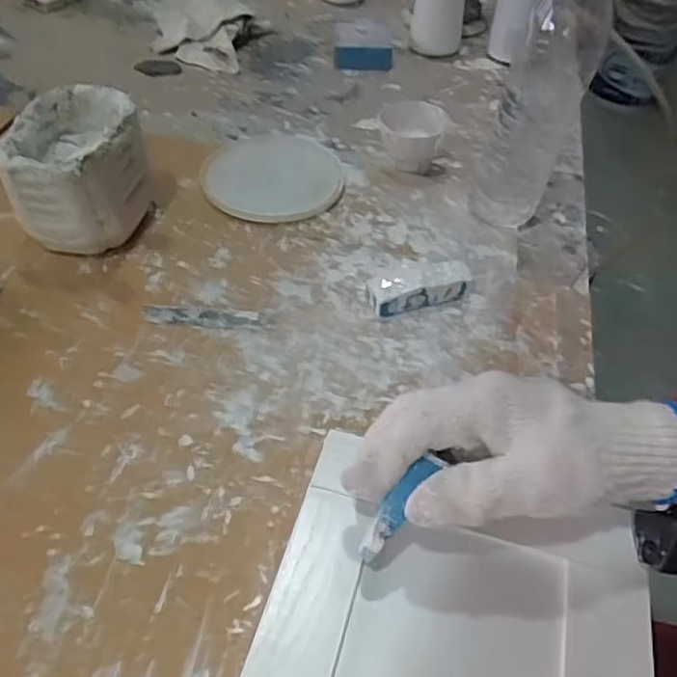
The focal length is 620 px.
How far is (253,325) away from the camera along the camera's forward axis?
435mm

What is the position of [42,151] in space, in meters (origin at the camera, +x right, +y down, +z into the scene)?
(-0.228, -0.144, 0.480)

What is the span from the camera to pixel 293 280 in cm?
46.8

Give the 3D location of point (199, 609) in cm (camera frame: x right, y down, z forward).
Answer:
(-6.8, 13.2, 30.4)

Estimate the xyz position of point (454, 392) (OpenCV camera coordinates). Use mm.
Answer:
(56, 26, 298)

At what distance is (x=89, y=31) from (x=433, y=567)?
780 millimetres

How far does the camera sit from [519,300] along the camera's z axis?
0.465 metres

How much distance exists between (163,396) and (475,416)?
204 millimetres

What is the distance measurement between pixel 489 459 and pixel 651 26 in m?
2.390

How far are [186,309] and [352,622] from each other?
0.799 ft

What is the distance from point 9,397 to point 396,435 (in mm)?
253

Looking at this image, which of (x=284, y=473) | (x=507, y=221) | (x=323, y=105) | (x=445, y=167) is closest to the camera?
(x=284, y=473)

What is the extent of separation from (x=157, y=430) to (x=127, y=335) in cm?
8.5

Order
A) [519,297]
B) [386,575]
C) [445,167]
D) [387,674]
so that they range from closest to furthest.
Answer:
[387,674]
[386,575]
[519,297]
[445,167]

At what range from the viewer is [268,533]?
1.090 ft

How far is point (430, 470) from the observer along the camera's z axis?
0.945 feet

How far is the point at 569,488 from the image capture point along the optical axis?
0.892 feet

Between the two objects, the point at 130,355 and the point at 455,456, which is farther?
the point at 130,355

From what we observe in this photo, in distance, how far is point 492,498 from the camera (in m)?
0.272

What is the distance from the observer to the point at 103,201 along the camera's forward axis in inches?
17.60

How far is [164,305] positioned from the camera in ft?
1.460

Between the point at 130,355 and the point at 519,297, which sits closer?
the point at 130,355
